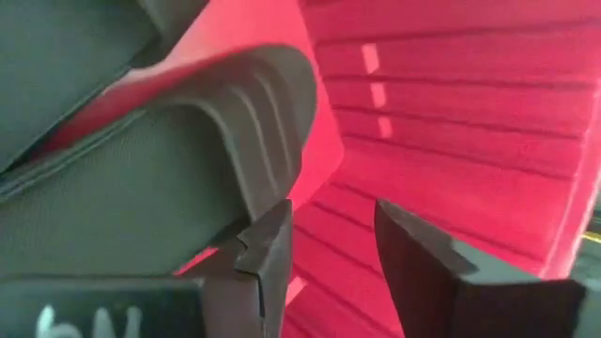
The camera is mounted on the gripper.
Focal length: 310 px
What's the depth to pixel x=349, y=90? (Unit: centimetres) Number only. 27.0
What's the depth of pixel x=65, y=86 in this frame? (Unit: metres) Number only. 0.136
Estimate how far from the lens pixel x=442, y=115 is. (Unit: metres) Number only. 0.223
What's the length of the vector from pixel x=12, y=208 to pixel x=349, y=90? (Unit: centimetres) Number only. 23.5
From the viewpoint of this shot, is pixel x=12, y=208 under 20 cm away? yes
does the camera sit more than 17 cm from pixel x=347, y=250 yes
